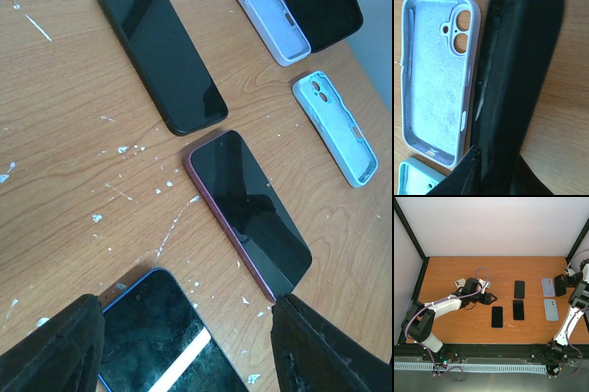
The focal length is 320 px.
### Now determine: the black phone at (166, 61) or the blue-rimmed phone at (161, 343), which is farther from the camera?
The black phone.

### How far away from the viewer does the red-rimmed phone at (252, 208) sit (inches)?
10.9 in.

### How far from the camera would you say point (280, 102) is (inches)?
14.6 in.

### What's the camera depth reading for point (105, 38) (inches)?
10.1 in.

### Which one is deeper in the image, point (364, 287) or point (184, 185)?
Point (364, 287).

